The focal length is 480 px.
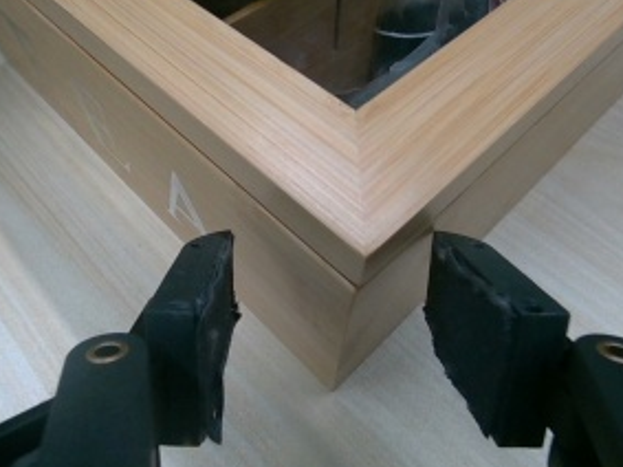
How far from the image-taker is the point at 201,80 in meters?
0.097

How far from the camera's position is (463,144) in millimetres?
92

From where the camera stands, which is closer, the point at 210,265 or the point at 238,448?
the point at 210,265

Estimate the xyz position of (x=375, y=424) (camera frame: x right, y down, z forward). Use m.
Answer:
(0.019, 0.058, 0.146)

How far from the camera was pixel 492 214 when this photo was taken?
15.5cm

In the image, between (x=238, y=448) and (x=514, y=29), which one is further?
(x=238, y=448)

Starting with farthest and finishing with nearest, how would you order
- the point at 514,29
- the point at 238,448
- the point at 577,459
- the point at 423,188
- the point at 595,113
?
the point at 595,113
the point at 238,448
the point at 514,29
the point at 423,188
the point at 577,459

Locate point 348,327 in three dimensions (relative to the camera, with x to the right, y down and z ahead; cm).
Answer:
(0.7, 1.8, 9.0)

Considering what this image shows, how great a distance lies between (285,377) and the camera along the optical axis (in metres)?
0.153

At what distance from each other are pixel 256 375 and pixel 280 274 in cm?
6.7

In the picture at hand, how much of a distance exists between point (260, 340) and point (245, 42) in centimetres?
9.9

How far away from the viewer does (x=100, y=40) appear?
0.336ft

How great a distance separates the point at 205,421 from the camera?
0.232 feet

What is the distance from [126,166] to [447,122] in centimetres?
12.1

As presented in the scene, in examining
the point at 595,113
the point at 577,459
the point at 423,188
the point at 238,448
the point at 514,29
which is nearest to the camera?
the point at 577,459

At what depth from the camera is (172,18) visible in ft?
0.330

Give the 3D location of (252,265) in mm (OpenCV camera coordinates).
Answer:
(-15, 8, 116)

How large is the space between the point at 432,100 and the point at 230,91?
41mm

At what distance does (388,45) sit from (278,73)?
0.109 metres

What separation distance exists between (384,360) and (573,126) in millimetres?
102

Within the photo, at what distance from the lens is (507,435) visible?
0.075 m

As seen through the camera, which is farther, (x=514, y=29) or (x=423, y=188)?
(x=514, y=29)

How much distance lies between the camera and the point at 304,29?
0.511ft
